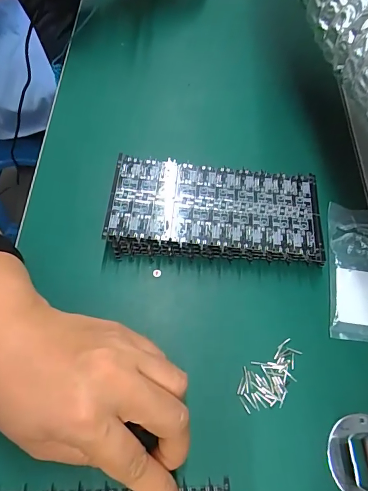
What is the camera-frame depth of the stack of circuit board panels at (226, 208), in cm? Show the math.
Edge pixels: (108, 205), (319, 212)
True size parallel to the image plane ≈ 17.4 cm
Size in pixels = √((319 − 108)² + (212 − 205)²) = 211 px
Focal length ≈ 380 px
Distance = focal length × true size ÷ size in pixels = 380 × 17.4 ÷ 211 = 31.3 cm
